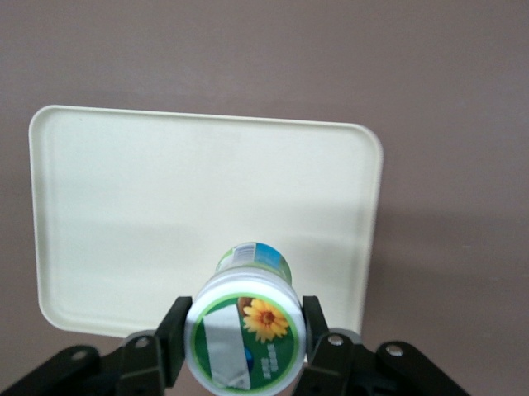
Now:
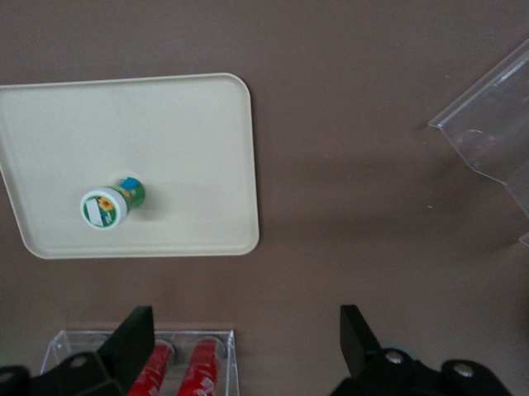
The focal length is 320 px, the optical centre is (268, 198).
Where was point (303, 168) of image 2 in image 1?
[432, 258]
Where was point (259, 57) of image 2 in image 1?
[399, 109]
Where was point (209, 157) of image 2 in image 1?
[308, 227]
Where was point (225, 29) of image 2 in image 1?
[360, 69]
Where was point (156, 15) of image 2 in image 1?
[274, 42]
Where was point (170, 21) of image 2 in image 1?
[291, 51]
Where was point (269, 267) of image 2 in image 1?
hidden
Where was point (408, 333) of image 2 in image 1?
out of view
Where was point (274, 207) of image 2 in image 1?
[383, 304]
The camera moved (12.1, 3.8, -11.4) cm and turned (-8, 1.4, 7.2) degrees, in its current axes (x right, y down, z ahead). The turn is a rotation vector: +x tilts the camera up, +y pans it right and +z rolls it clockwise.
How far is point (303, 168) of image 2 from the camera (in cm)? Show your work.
Same point in image 1: (432, 258)
Lens distortion: small
Without the rotation = (432, 258) rotated by (8, -1.4, -7.2) degrees = (424, 192)
Disparity in x = 424 - 303 = 121 px
Pixels from centre = 424 - 268 = 156 px
Depth = (focal length * move right - pixels from centre * move ahead) / disparity = (320 * 12.1 - 156 * (-11.4)) / 121 = (3872 - (-1778.4)) / 121 = 5650.4 / 121 = 46.7 cm
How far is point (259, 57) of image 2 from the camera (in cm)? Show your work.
Same point in image 1: (399, 109)
Lens distortion: small
Without the rotation = (399, 109) rotated by (8, -1.4, -7.2) degrees = (381, 43)
Disparity in x = 381 - 259 = 122 px
Pixels from centre = 381 - 268 = 113 px
Depth = (focal length * move right - pixels from centre * move ahead) / disparity = (320 * 12.1 - 113 * (-11.4)) / 122 = (3872 - (-1288.2)) / 122 = 5160.2 / 122 = 42.3 cm
